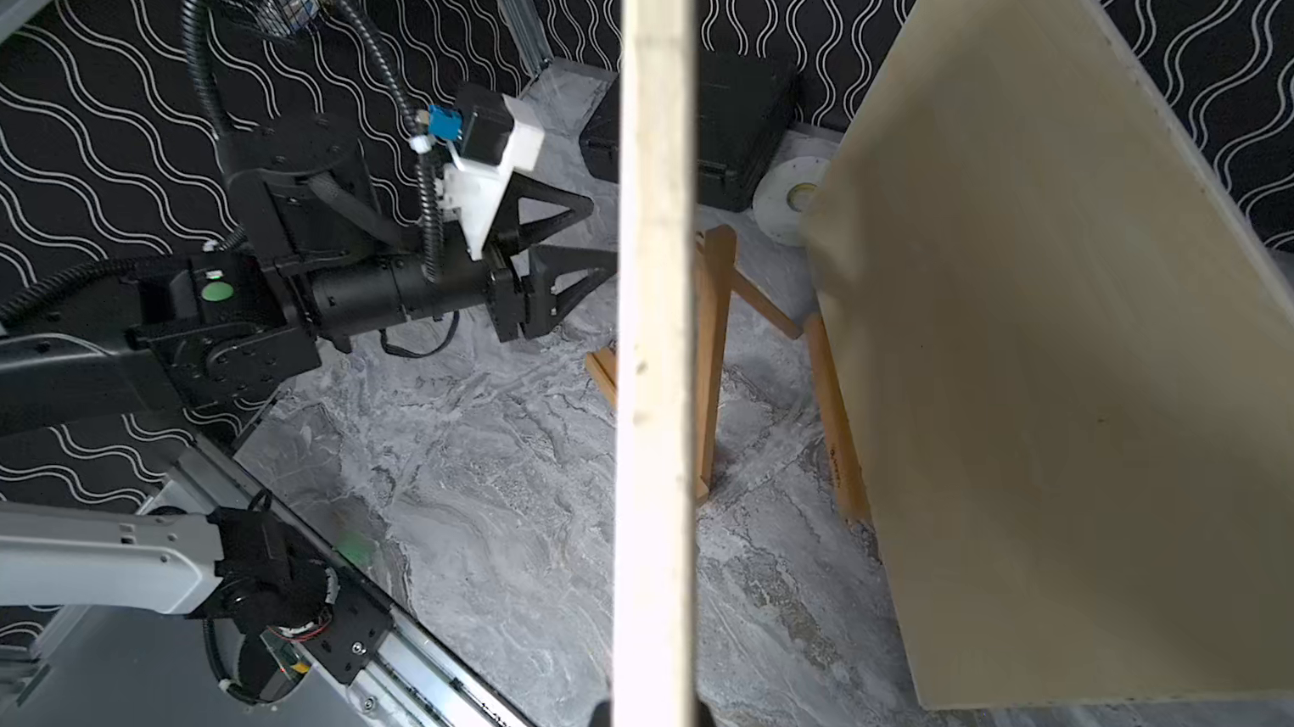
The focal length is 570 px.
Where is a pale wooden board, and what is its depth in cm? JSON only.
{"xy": [1156, 517], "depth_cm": 26.3}
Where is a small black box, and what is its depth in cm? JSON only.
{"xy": [748, 86], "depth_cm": 71.0}
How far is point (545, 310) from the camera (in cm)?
43.0
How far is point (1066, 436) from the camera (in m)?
0.31
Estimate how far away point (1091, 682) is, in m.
0.29
